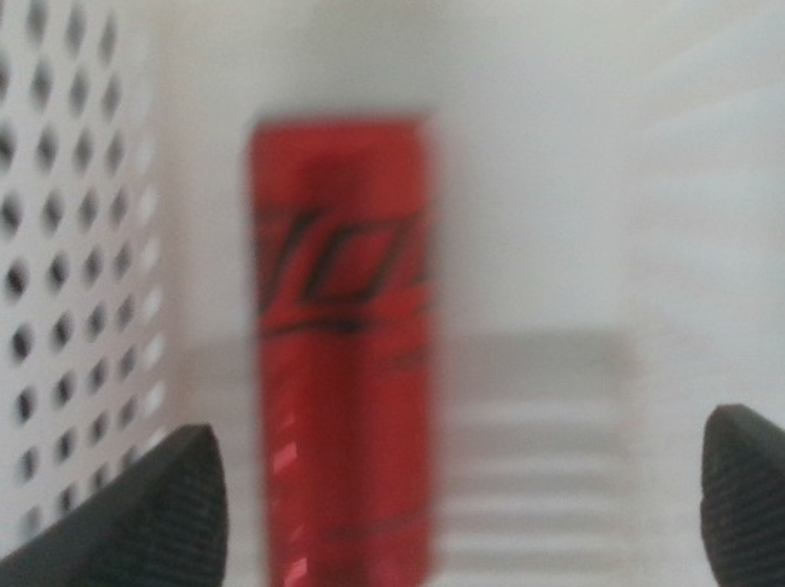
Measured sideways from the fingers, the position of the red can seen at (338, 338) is 0.030 m left.
